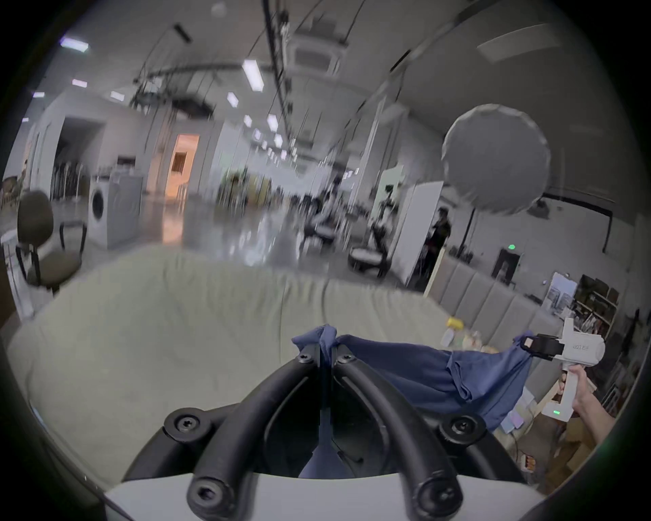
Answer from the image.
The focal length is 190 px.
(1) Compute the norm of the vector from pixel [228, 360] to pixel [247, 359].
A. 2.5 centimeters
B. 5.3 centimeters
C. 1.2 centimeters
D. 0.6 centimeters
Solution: B.
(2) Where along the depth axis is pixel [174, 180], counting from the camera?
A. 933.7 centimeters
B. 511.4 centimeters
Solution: B.
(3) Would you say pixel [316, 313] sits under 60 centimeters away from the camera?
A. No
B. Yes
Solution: A.
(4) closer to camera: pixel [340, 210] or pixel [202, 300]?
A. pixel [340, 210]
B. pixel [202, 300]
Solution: B.
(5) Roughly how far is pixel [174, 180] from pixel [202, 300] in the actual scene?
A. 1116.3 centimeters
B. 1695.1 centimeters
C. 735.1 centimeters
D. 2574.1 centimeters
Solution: C.
